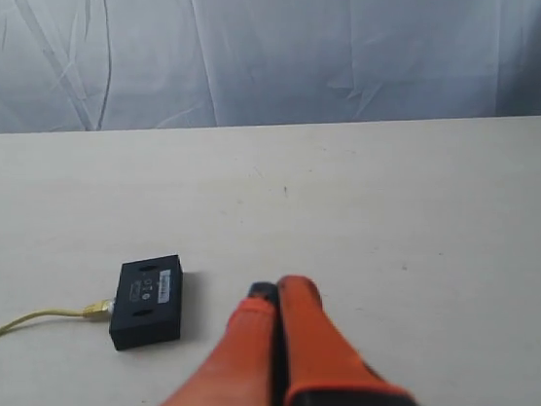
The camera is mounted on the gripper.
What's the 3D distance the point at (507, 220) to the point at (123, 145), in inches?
roughly 20.8 in
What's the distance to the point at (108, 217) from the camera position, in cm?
Roughly 56.9 cm from the viewpoint.
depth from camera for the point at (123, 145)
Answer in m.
Somewhere near 0.723 m.
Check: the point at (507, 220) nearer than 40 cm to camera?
nope
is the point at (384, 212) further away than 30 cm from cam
yep
